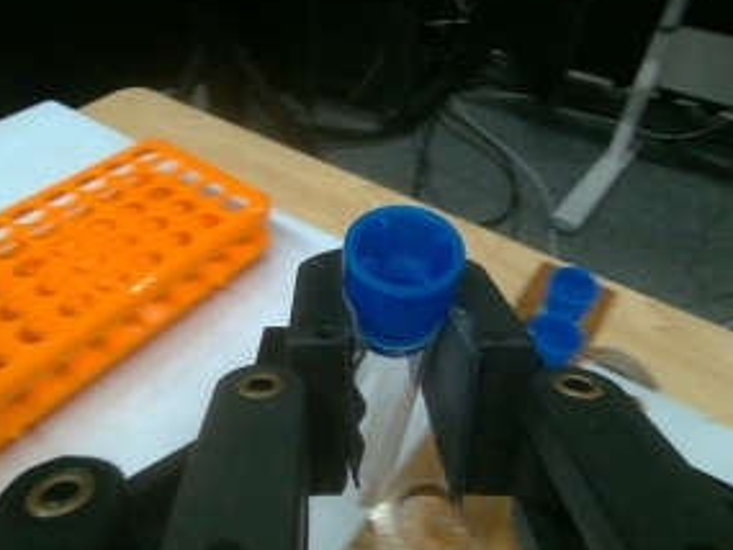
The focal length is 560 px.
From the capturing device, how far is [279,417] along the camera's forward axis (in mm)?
63

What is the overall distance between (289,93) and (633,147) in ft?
3.352

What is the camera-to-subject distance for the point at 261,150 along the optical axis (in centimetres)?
51.7

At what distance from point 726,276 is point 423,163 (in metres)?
0.798

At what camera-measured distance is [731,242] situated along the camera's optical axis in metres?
1.420

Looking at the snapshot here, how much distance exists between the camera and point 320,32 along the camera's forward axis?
1.497 metres

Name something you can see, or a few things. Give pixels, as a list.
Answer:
- blue cap (405, 271)

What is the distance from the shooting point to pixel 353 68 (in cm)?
154.6

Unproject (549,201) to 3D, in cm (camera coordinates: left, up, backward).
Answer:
(-48.4, 19.6, -152.4)

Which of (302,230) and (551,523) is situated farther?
(302,230)

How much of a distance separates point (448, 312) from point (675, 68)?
5.323 ft

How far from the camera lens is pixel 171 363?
315mm

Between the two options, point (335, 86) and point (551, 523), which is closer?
point (551, 523)

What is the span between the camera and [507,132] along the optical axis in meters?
1.769

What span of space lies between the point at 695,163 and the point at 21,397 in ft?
6.025

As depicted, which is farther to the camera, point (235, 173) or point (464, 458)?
point (235, 173)

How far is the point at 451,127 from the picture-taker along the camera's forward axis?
1.784 m

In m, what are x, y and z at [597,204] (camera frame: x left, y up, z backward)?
(-0.606, 0.187, -1.509)
